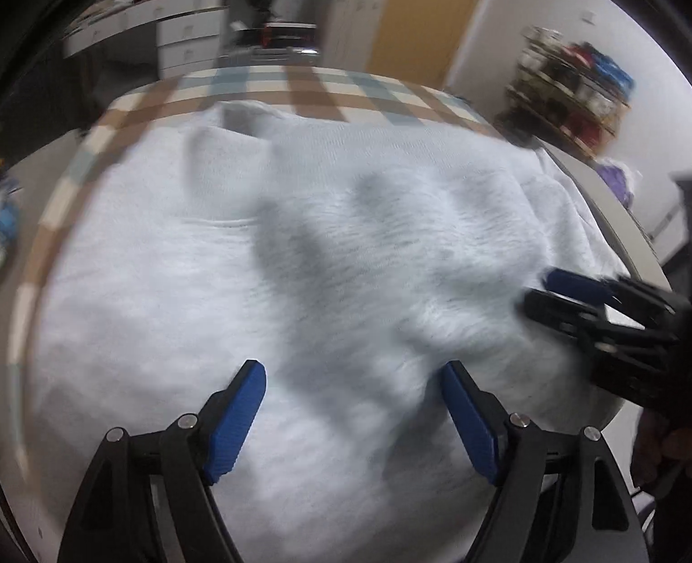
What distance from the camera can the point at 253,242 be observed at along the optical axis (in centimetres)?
14.6

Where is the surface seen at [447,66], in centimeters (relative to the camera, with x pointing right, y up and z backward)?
(81.3, 176.4, -167.0)

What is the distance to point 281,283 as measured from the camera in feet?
0.435

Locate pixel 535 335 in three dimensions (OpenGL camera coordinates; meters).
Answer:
(0.103, -0.029, -0.126)

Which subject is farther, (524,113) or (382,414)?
(524,113)

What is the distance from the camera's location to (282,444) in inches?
3.73

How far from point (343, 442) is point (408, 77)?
2.400 meters

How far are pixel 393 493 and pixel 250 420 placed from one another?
0.065m

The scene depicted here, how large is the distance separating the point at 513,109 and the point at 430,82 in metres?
0.889

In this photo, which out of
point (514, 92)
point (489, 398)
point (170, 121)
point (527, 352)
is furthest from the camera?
point (514, 92)

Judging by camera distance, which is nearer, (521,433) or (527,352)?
(521,433)

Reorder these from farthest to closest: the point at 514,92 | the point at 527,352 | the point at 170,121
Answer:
the point at 514,92 > the point at 170,121 > the point at 527,352

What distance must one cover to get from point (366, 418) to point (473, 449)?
4.6 centimetres

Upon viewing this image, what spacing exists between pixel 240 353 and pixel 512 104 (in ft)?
6.187

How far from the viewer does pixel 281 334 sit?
122 millimetres

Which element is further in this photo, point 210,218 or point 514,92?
point 514,92

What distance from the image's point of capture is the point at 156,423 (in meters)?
0.083

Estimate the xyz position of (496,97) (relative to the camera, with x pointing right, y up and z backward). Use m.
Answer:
(1.045, 1.305, -1.436)

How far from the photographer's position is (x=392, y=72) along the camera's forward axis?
168.9 cm

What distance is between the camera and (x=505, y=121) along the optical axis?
127.1 cm

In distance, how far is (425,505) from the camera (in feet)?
0.278

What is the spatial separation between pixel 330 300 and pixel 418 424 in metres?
0.067

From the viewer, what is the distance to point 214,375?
0.103 metres
